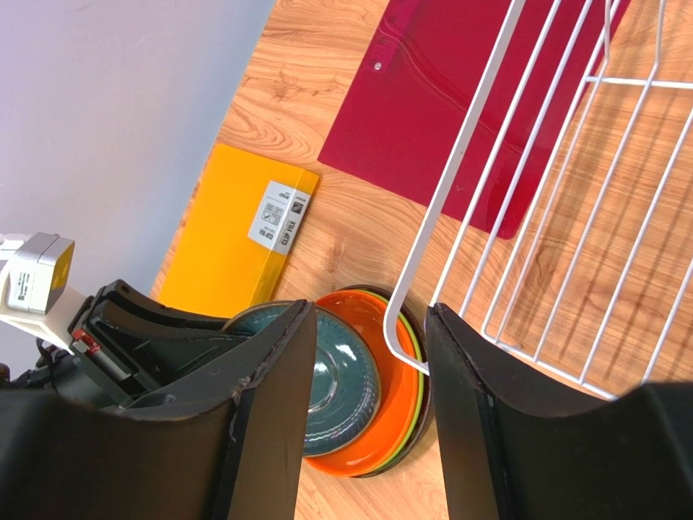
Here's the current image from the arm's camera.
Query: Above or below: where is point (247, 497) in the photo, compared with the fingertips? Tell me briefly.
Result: Point (247, 497) appears below the fingertips in the photo.
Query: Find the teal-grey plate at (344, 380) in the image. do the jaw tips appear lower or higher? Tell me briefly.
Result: The jaw tips are higher in the image.
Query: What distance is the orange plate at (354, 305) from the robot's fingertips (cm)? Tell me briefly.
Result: The gap between the jaw tips and the orange plate at (354, 305) is about 25.4 centimetres.
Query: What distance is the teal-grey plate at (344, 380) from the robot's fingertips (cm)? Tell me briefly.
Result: The gap between the jaw tips and the teal-grey plate at (344, 380) is about 22.9 centimetres.
